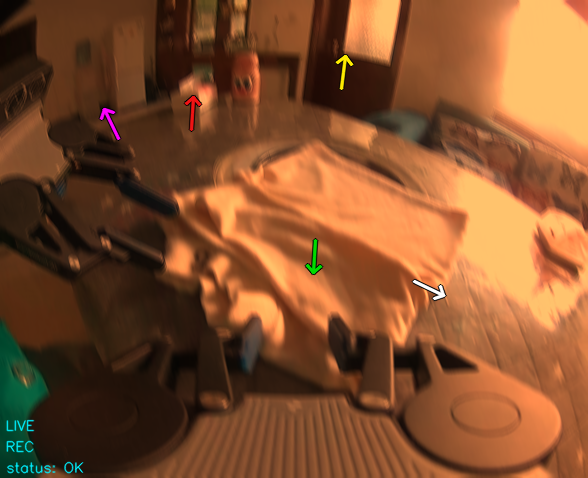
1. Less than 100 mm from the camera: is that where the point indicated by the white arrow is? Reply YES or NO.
NO.
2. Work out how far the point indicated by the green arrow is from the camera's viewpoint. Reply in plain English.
The depth of the point indicated by the green arrow is 222 mm.
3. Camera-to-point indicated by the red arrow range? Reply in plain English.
From the viewpoint of this photo, the point indicated by the red arrow is 583 mm away.
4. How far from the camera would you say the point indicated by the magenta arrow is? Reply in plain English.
From where the picture was taken, the point indicated by the magenta arrow is about 3100 mm away.
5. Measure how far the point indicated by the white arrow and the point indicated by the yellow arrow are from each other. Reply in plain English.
The segment joining the point indicated by the white arrow and the point indicated by the yellow arrow has a length of 2566 mm.
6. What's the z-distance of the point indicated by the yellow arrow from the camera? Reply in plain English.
The estimated depth of the point indicated by the yellow arrow from the camera is 1986 mm.
